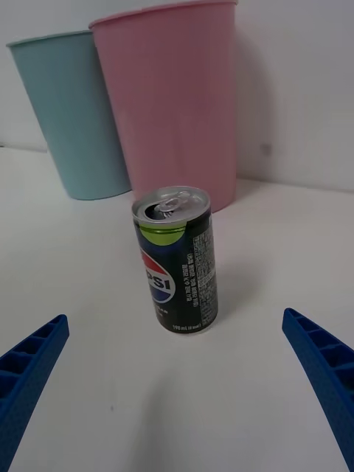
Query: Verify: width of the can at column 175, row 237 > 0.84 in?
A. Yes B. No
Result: A
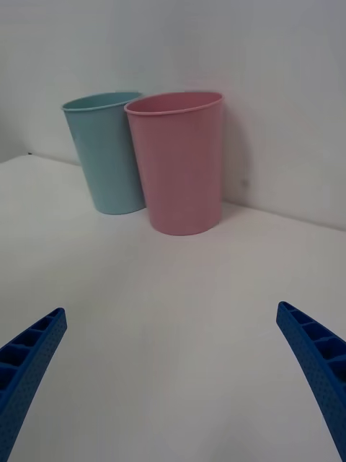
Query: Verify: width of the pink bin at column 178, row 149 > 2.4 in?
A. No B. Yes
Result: B
